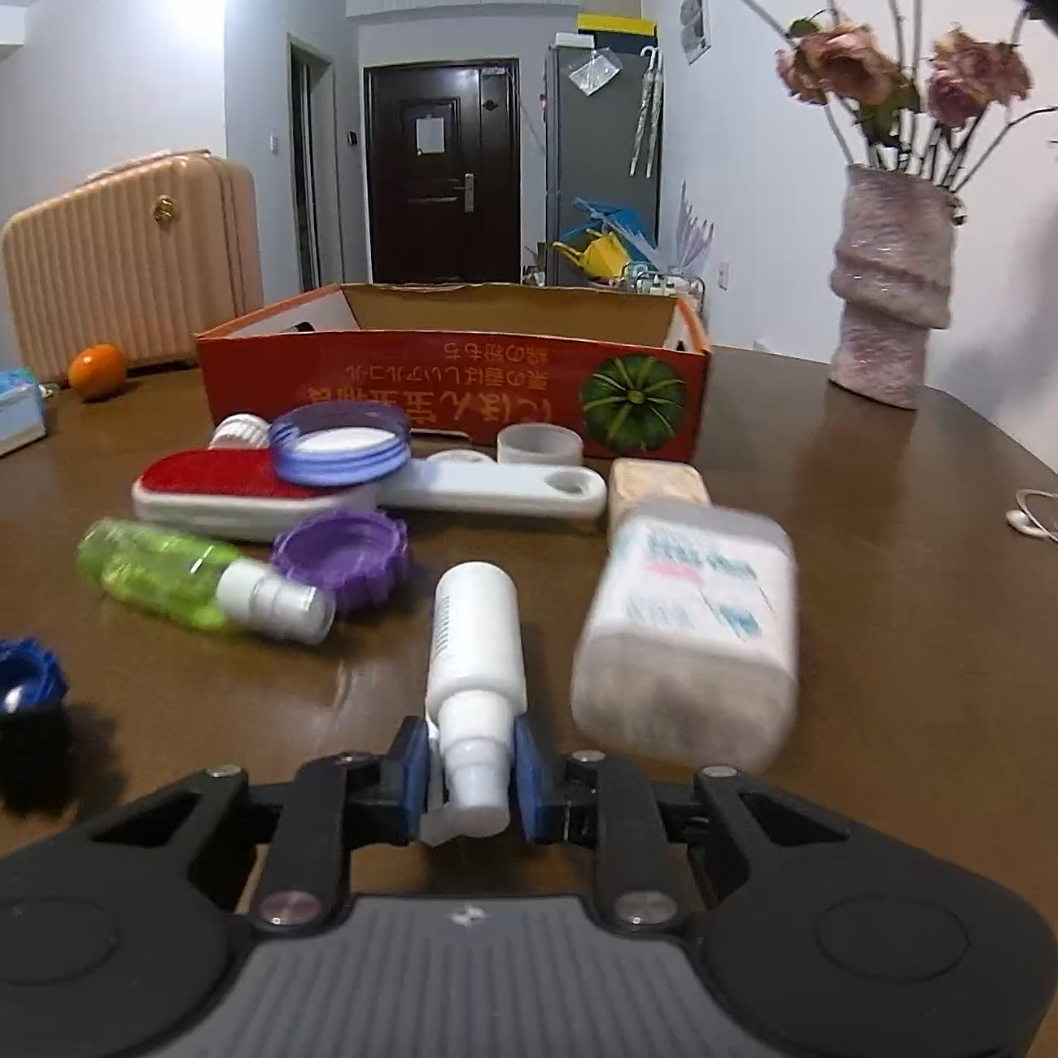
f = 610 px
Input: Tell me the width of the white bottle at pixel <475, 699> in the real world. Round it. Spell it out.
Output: one inch
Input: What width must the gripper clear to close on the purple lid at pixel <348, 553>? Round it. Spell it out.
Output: two inches
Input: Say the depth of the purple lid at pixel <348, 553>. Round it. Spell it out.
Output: nine inches
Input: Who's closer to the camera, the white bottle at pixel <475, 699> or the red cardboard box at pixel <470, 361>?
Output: the white bottle
